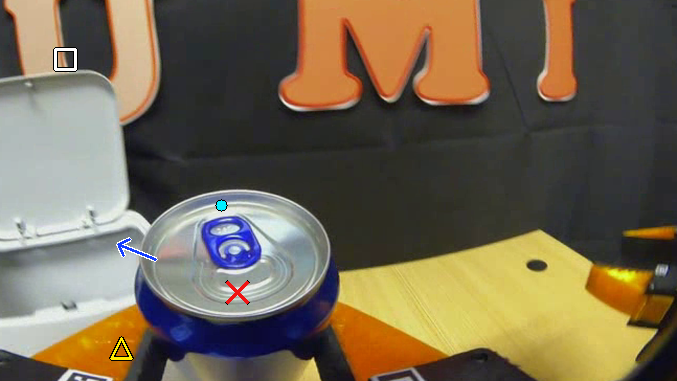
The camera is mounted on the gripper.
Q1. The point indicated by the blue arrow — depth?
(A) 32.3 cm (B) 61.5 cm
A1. A

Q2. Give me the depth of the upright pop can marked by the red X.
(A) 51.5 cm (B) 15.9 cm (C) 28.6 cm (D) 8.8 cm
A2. D

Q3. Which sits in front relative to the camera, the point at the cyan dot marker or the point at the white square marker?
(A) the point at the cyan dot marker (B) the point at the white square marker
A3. A

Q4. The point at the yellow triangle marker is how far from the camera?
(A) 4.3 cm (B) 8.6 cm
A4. B

